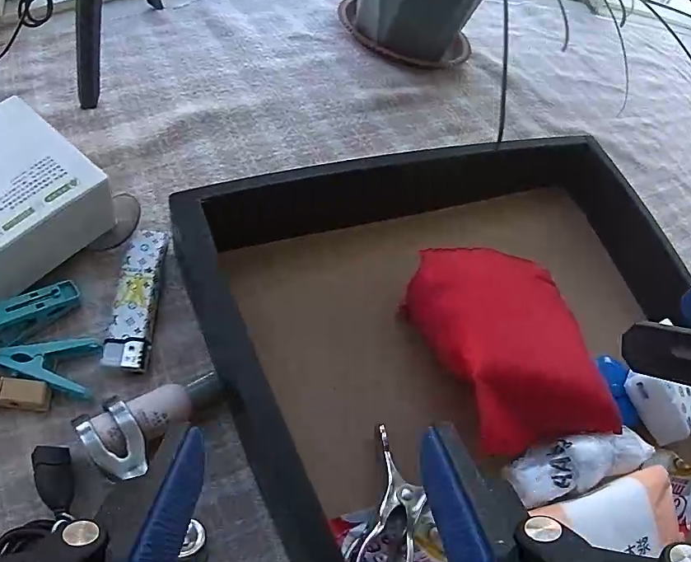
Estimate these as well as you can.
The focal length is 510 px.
Question: Is the gap between the camera and the surface at column 598, row 482 smaller than 20 inches?
Answer: yes

Question: Range to the surface at column 550, row 443 in inches?
Answer: 8.9 inches

Question: I'm wondering how far the surface at column 236, row 33 is from the surface at column 320, row 226. In inches, please.
Answer: 8.7 inches

Question: The surface at column 34, row 485 from the surface at column 291, row 484, distance in inches?
Answer: 4.9 inches

Question: Quick one: depth of the surface at column 320, row 226 in inches?
Answer: 11.5 inches

Question: When you look at this photo, can you tell me which of the two, the surface at column 233, row 189 or the surface at column 34, row 485, is positioned farther away from the camera that took it?
Answer: the surface at column 233, row 189

Question: From where the camera sits, does the surface at column 291, row 484 lie nearer than the surface at column 236, row 33?
Answer: yes

